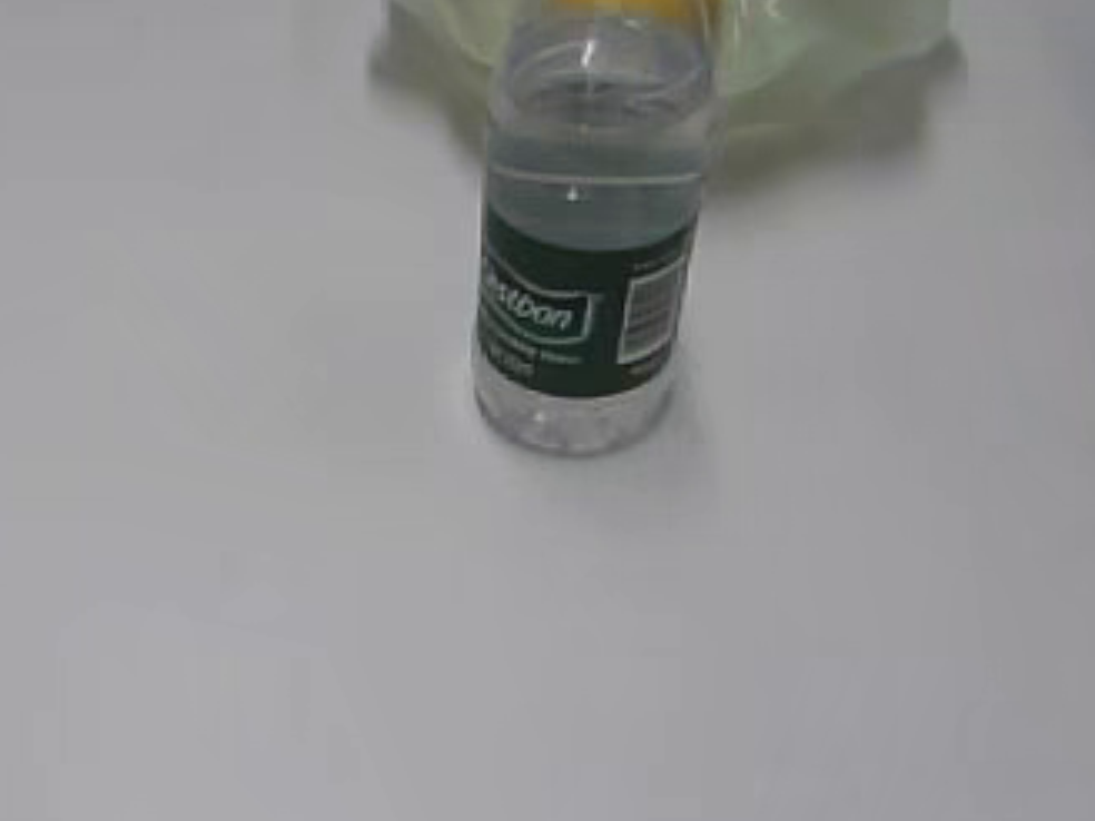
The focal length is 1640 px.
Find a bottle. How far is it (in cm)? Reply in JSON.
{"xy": [599, 135], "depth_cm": 40.5}
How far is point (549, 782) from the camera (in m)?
0.40
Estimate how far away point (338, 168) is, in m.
0.58
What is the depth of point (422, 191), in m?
0.57
